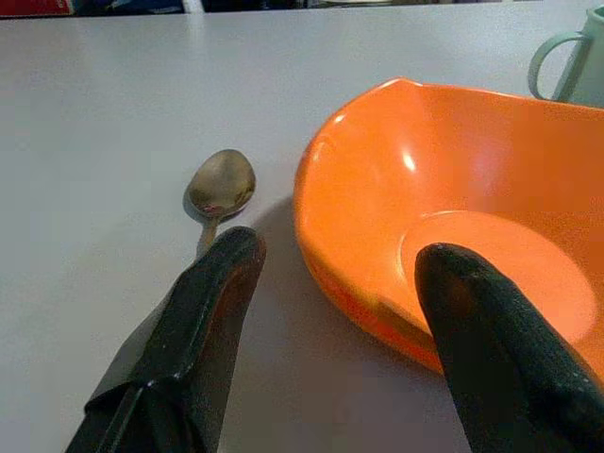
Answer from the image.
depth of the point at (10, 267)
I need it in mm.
194 mm
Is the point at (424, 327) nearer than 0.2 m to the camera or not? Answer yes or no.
yes
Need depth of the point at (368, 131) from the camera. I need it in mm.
201 mm
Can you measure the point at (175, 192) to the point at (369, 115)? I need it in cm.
12.8 cm
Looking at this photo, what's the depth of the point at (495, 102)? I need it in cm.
22.1 cm
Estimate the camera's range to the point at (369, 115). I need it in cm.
20.2 cm
